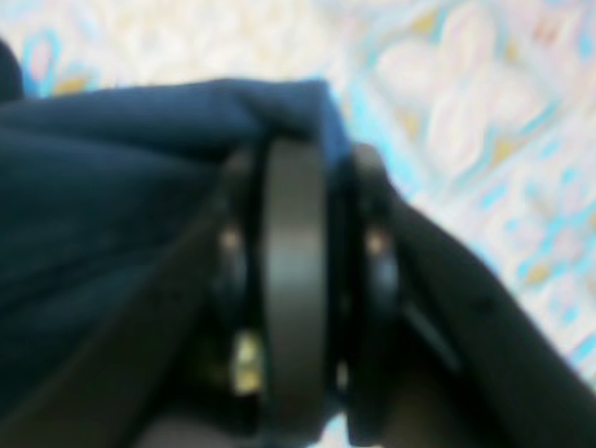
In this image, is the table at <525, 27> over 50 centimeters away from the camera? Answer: no
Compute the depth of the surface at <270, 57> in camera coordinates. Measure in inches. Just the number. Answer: 12.6
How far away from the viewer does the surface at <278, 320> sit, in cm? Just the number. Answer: 9.4
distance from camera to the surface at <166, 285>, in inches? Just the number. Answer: 3.5
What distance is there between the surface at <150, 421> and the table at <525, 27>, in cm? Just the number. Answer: 33.1
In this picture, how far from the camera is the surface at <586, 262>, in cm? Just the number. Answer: 32.2
